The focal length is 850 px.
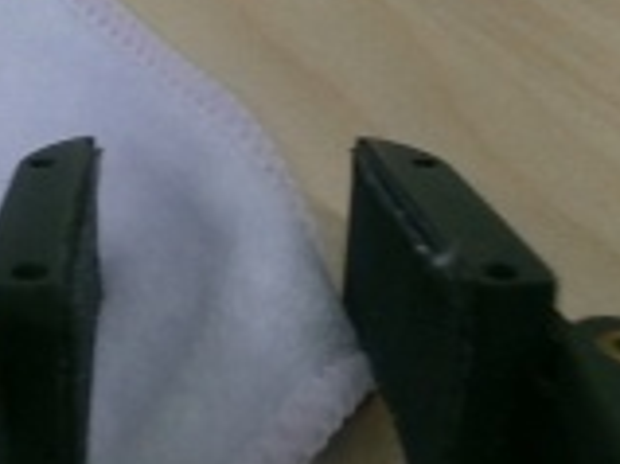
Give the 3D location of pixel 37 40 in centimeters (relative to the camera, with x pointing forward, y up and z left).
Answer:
(10.5, 2.5, 3.5)

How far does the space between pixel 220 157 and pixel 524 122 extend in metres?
0.052

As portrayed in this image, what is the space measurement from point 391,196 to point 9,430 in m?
0.042

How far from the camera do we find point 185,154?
9.8cm

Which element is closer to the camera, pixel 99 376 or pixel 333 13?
pixel 99 376

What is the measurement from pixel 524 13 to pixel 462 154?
0.091 feet

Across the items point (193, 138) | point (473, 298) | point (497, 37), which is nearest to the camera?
point (473, 298)

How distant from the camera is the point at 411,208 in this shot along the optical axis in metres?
0.083

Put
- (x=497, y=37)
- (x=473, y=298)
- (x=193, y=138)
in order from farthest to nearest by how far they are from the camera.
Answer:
(x=497, y=37)
(x=193, y=138)
(x=473, y=298)

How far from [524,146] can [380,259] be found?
5.1cm

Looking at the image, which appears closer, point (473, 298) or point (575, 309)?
point (473, 298)

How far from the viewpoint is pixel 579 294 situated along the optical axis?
0.394ft

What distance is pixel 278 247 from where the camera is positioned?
0.094m

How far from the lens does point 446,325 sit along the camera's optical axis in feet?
0.244

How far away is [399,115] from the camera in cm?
12.8

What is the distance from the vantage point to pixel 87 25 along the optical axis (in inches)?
4.27

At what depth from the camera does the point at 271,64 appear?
12.9cm

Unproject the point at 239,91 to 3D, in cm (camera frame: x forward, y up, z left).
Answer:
(12.6, 2.1, 1.1)

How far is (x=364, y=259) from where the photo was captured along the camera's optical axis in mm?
90

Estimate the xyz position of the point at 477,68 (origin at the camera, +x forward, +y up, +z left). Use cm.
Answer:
(13.2, 2.5, -2.5)

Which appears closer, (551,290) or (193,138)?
(551,290)

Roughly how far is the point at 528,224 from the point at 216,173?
0.156 feet
